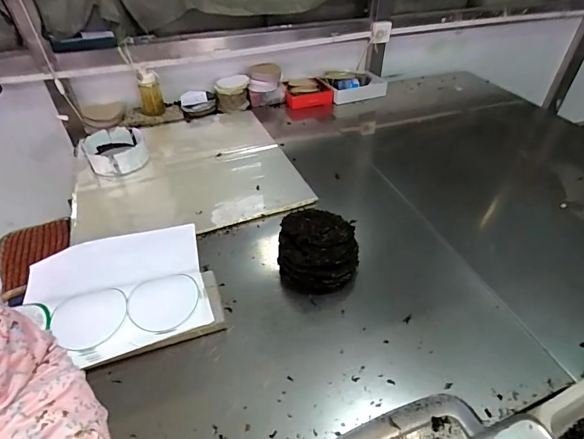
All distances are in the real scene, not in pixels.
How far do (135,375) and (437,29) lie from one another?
86.40 inches

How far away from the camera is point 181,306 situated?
0.811m

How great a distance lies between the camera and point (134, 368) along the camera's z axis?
75.0 cm

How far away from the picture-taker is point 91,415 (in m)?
0.278

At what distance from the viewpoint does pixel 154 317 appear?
790 mm

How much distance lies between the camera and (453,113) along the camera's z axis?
231.6 cm

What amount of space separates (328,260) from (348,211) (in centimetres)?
79.9

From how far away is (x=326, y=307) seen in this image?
0.877 m

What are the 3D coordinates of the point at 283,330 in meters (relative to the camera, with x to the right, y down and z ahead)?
(-0.020, 0.256, 0.831)

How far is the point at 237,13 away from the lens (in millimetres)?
1456

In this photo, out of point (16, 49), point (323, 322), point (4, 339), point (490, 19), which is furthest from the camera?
point (490, 19)

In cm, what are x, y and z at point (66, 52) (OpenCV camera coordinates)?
(-80.3, -59.4, 128.8)

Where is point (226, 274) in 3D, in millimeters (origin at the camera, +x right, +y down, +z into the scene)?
(-171, 143, 946)

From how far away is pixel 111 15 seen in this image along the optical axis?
4.412ft

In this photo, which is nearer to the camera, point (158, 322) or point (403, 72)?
point (158, 322)

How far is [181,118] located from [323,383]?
3.911 feet

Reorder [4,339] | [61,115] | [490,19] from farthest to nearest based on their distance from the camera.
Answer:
[490,19] > [61,115] > [4,339]

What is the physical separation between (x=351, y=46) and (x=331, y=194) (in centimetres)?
80.4

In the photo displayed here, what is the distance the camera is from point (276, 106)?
5.345 ft

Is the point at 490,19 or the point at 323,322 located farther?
the point at 490,19

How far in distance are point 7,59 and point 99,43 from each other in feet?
1.062

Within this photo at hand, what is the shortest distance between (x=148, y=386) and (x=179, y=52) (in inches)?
46.40

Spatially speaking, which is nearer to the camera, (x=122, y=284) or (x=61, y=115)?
(x=122, y=284)
